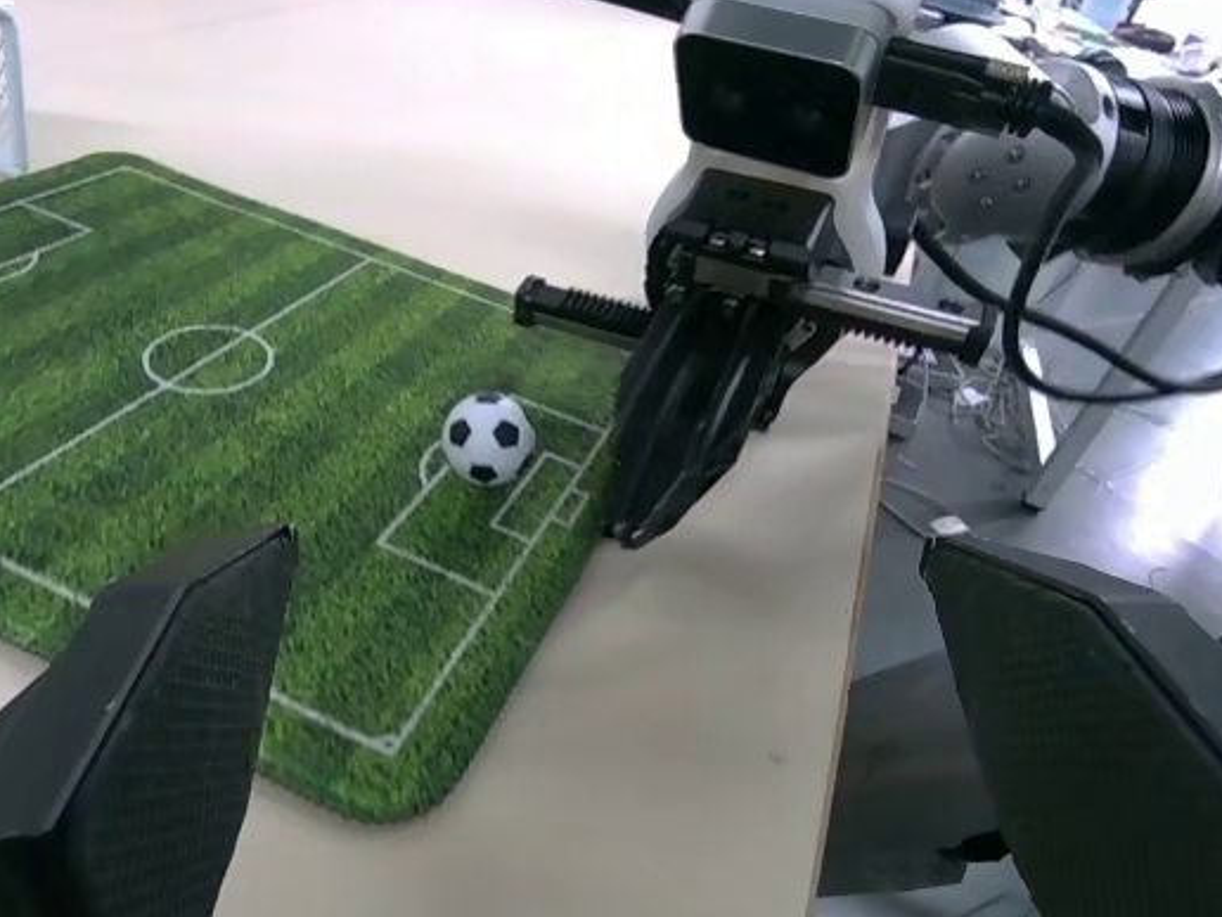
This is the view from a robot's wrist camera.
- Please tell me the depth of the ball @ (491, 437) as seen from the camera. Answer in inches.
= 9.1
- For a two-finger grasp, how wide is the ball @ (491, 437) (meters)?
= 0.023
